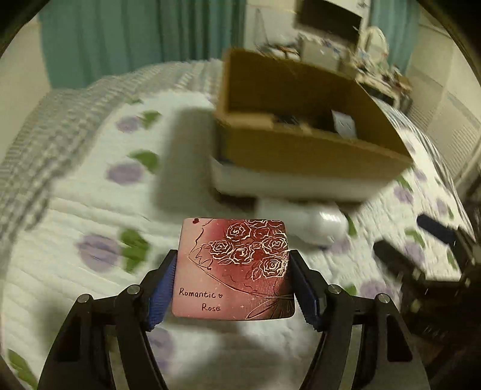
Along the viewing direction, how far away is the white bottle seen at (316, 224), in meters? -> Approximately 0.178 meters.
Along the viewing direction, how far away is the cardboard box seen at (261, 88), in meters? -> Approximately 0.261 meters.
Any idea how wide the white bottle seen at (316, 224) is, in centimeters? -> Approximately 3.5 centimeters.
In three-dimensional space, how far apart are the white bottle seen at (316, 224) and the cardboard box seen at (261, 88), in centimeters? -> Approximately 23.2 centimeters.
